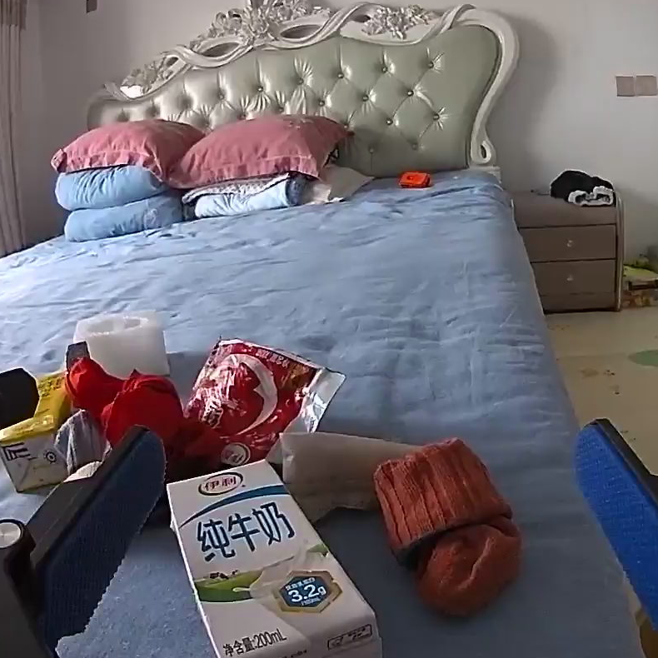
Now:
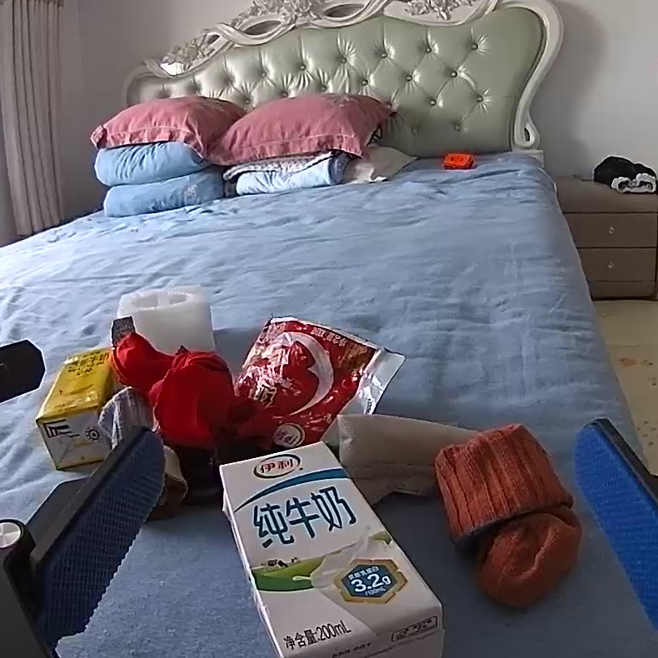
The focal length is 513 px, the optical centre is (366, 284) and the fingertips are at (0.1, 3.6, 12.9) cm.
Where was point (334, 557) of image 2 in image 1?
[273, 569]
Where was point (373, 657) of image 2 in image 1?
out of view
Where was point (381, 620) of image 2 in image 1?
[316, 628]
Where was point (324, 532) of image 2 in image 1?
[263, 546]
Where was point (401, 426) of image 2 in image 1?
[341, 443]
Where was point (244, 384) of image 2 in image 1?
[193, 405]
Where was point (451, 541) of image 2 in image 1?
[392, 553]
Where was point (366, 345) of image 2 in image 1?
[308, 365]
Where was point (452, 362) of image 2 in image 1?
[401, 380]
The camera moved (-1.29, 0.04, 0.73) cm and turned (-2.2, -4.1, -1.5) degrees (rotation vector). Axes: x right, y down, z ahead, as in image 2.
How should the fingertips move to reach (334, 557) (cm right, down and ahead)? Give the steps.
In image 1: (273, 569)
Lens distortion: too large to triangulate
Depth ≈ 15.7 cm
Right of the camera ≈ -1.1 cm
Down from the camera ≈ 9.3 cm
Offset = (right, down, depth) − fingertips = (-1.1, 9.3, 15.7) − (0.1, 3.6, 12.9) = (-1.2, 5.7, 2.8) cm
Is that point where the fingertips would close? no
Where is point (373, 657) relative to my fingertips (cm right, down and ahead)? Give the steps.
In image 1: out of view, so can't triangulate
Depth ≈ 12.6 cm
Right of the camera ≈ 0.2 cm
Down from the camera ≈ 11.4 cm
Offset = (right, down, depth) − fingertips = (0.2, 11.4, 12.6) − (0.1, 3.6, 12.9) = (0.1, 7.8, -0.3) cm
Is that point where the fingertips would close? no
